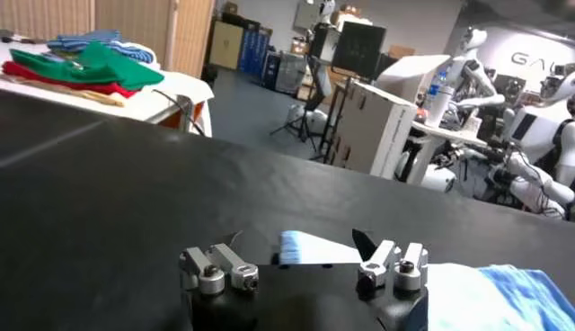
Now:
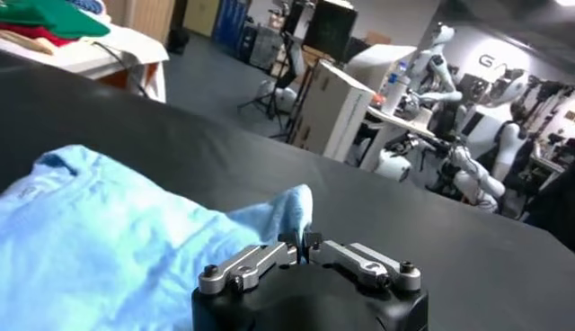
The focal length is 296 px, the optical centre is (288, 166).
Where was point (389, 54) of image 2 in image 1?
[421, 65]
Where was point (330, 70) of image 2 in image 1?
[366, 88]
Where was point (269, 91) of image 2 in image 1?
[299, 114]
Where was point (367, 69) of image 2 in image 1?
[398, 83]
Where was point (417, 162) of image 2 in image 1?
[460, 172]
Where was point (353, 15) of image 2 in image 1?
[381, 32]
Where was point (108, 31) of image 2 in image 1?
[162, 77]
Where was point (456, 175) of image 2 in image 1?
[513, 183]
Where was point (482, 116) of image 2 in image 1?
[534, 117]
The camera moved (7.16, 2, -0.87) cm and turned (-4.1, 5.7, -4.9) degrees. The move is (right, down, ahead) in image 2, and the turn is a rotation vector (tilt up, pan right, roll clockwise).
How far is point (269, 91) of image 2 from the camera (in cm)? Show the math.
In image 1: (299, 114)
Lens distortion: small
Without the rotation = (299, 114) rotated by (4.1, -5.7, 4.9) degrees = (275, 92)
Shift in x = 275 − 269 = 6 px, too small to triangulate
Depth by eye ≈ 387.1 cm
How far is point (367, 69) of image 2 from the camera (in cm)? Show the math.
In image 1: (398, 83)
Lens distortion: small
Without the rotation = (398, 83) rotated by (4.1, -5.7, 4.9) degrees = (375, 71)
Shift in x = 375 − 367 = 8 px, too small to triangulate
Depth by eye ≈ 250.5 cm
